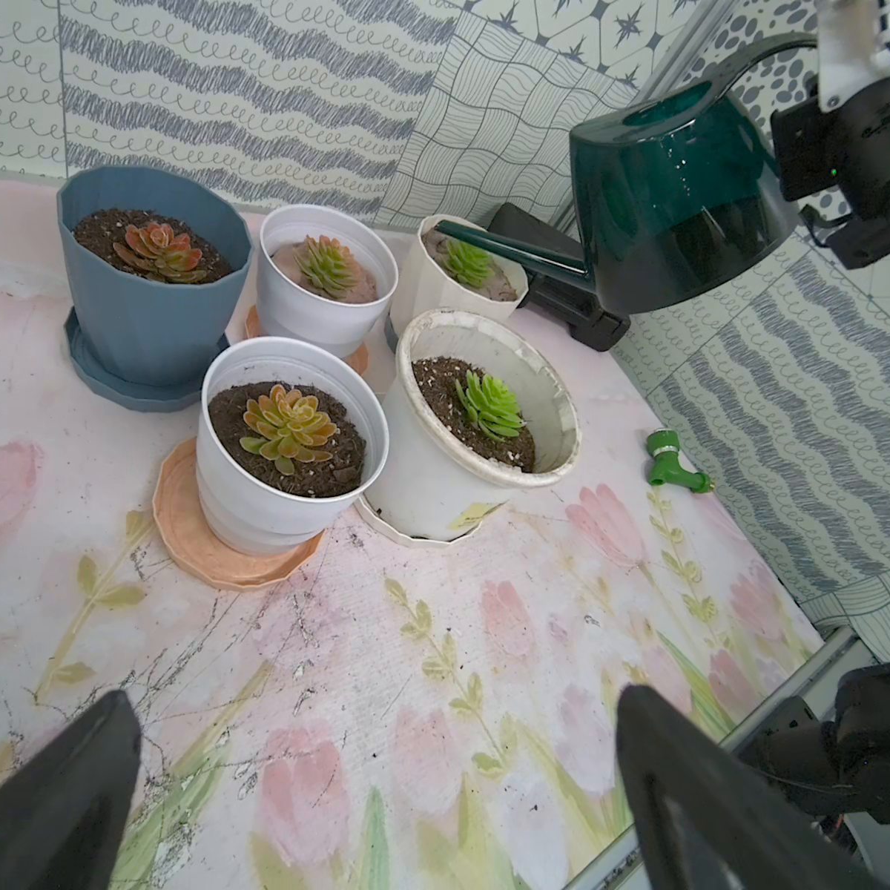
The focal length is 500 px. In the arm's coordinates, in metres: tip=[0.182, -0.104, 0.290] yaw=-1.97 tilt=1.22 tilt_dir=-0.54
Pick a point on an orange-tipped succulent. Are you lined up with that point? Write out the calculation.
Orange-tipped succulent: pixel (285, 418)
Where the gripper would land if lowered vertically: (205, 841)
Error right in the picture: about -0.006 m (measured parallel to the ground, though from here the point appears right of the landing spot)
Error up in the picture: about 0.203 m
Picture right, in the arm's axes = (cos(yaw), sin(yaw)) = (cos(-1.97), sin(-1.97)) = (-0.389, -0.921)
Picture up, in the arm's axes = (-sin(yaw), cos(yaw)) = (0.921, -0.389)
Move = error right * picture right + error up * picture up = -0.006 * (-0.389, -0.921) + 0.203 * (0.921, -0.389) = (0.189, -0.073) m
Goal = tip + move = (0.182, -0.104) + (0.189, -0.073) = (0.371, -0.177) m
Distance to move = sqrt(0.189^2 + (-0.073)^2) = 0.203 m
Lined up (within 0.02 m)? 0.203 >= 0.02, so no
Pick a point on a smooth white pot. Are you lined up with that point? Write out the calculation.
Smooth white pot: pixel (261, 521)
Where the gripper would land if lowered vertically: (205, 841)
Error right in the picture: about -0.008 m (measured parallel to the ground, though from here the point appears right of the landing spot)
Error up in the picture: about 0.147 m
Picture right, in the arm's axes = (cos(yaw), sin(yaw)) = (cos(-1.97), sin(-1.97)) = (-0.389, -0.921)
Picture up, in the arm's axes = (-sin(yaw), cos(yaw)) = (0.921, -0.389)
Move = error right * picture right + error up * picture up = -0.008 * (-0.389, -0.921) + 0.147 * (0.921, -0.389) = (0.138, -0.050) m
Goal = tip + move = (0.182, -0.104) + (0.138, -0.050) = (0.320, -0.154) m
Distance to move = sqrt(0.138^2 + (-0.050)^2) = 0.147 m
Lined up (within 0.02 m)? 0.147 >= 0.02, so no
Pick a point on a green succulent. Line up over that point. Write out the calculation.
Green succulent: pixel (488, 400)
Where the gripper would land if lowered vertically: (205, 841)
Error right in the picture: about 0.155 m
Error up in the picture: about 0.270 m
Picture right, in the arm's axes = (cos(yaw), sin(yaw)) = (cos(-1.97), sin(-1.97)) = (-0.389, -0.921)
Picture up, in the arm's axes = (-sin(yaw), cos(yaw)) = (0.921, -0.389)
Move = error right * picture right + error up * picture up = 0.155 * (-0.389, -0.921) + 0.270 * (0.921, -0.389) = (0.188, -0.248) m
Goal = tip + move = (0.182, -0.104) + (0.188, -0.248) = (0.370, -0.352) m
Distance to move = sqrt(0.188^2 + (-0.248)^2) = 0.311 m
Already lined up (within 0.02 m)? 0.311 >= 0.02, so no
